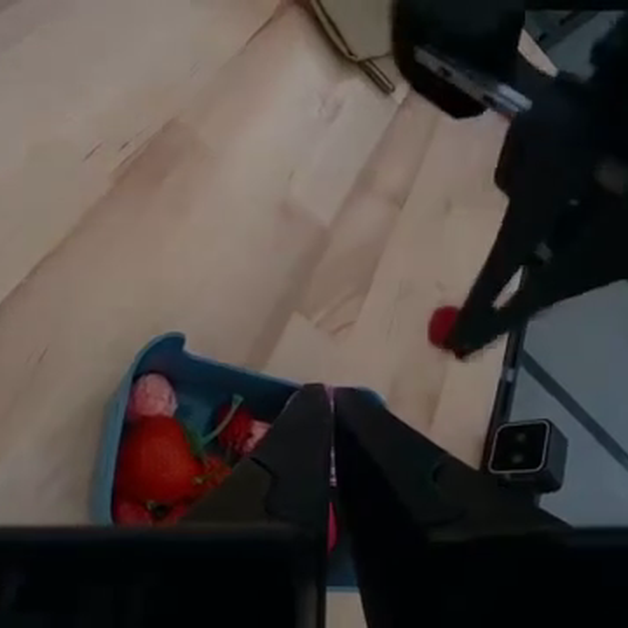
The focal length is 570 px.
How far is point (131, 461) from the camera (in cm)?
26.5
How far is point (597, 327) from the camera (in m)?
2.58
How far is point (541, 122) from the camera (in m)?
0.18
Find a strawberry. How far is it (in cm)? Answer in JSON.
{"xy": [159, 470], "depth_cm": 26.1}
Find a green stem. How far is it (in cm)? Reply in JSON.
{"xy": [236, 398], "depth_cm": 31.2}
